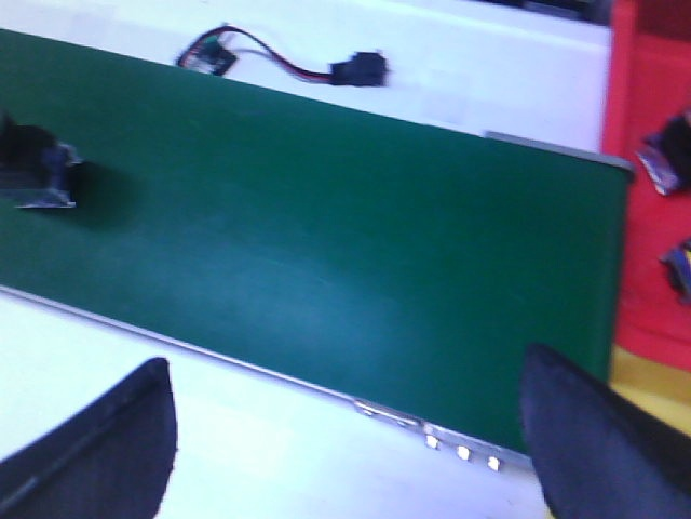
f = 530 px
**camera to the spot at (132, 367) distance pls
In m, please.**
0.328

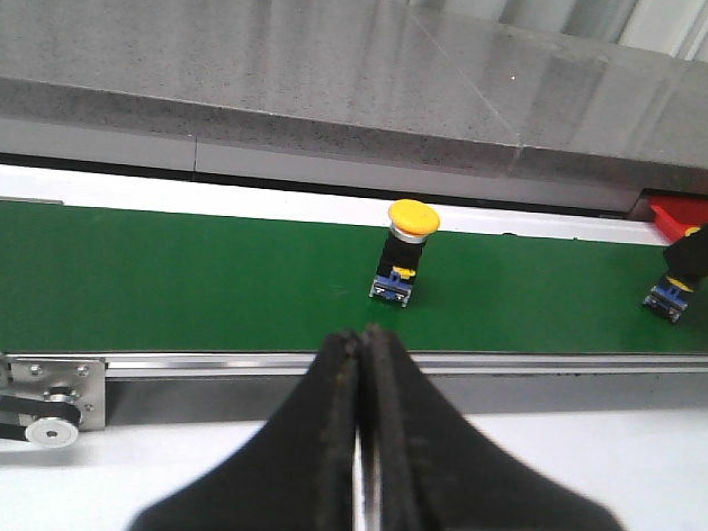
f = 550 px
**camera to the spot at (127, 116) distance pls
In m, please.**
0.555

